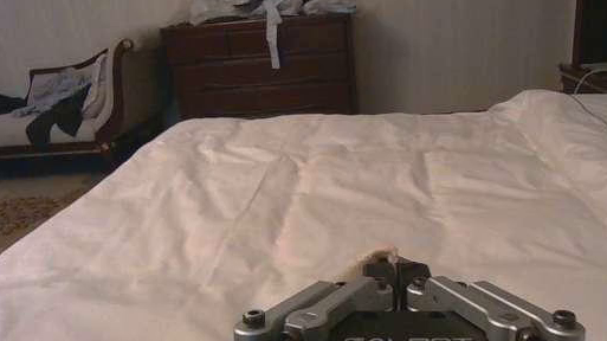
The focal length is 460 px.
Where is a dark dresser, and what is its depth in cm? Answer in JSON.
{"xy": [224, 75], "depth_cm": 293.1}
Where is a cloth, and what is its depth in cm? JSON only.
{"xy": [602, 207], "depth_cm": 77.6}
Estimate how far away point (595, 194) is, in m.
0.81
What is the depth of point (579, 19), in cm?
321.1
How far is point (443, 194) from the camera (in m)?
0.92
